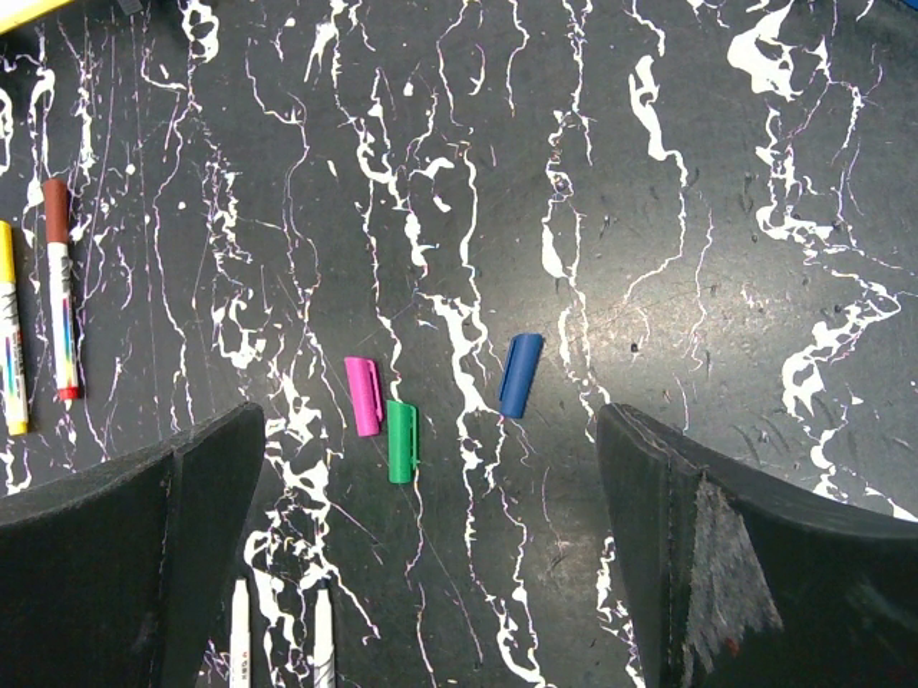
**If the red-brown cap at (55,189) and the pink cap at (362,369) got mixed up and traded places, where would the red-brown cap at (55,189) sit relative to the pink cap at (362,369) afterward, right or left?**
right

**Coming at the pink cap at (362,369) from the same side as the yellow cap at (7,275): is that the left or right in the camera image?**
left

**If the yellow cap at (7,275) were slid sideways to the nearer side edge of the photo, which edge would it reach, right or left?**
left

**Using only one horizontal arrow key, which one, left or right, walks a crosshair from the red-brown cap at (55,189) onto the blue cap at (524,351)?**
right

